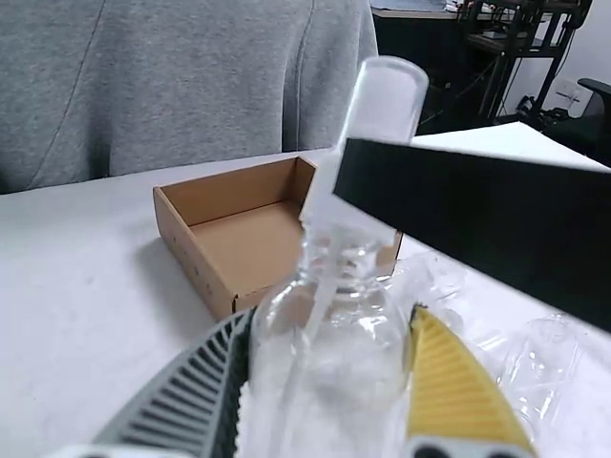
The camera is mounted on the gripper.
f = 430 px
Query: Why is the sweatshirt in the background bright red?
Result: It isn't red; it's grey.
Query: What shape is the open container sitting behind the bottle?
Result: Rectangular, with low sides
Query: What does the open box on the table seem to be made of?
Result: It seems to be made of brown cardboard.
Query: Between the cardboard box near <239, 239> and the spot at <497, 97>, what's the distance?
Result: Roughly 1808 mm.
Query: Depth comparison between the cardboard box near <239, 239> and the spot at <577, 99>: which is farther?
Result: The spot at <577, 99>.
